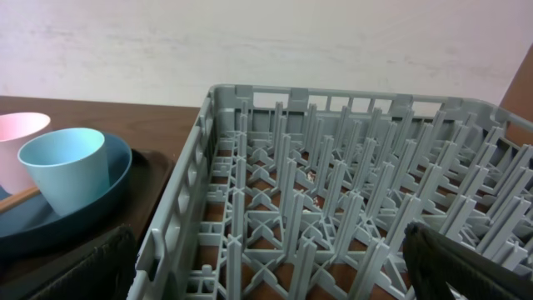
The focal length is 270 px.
Could you tell me how far to the left or right the light-blue cup is from the fingers?
A: right by 0.199 m B: left by 0.199 m
Answer:
B
The light-blue cup: still ahead of the fingertips after they advance 0.07 m in the direction they face?
A: Yes B: No
Answer:
A
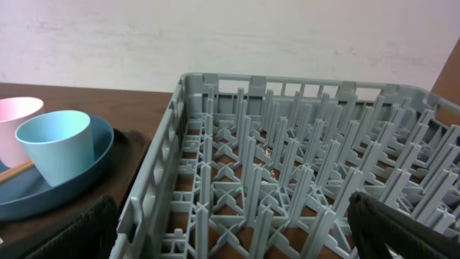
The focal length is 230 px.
Could you tell me how far to the left or right the light-blue cup is from the fingers?
A: right by 0.194 m B: left by 0.194 m
Answer:
B
The light-blue cup: still ahead of the fingertips after they advance 0.3 m in the direction they face?
A: No B: Yes
Answer:
A
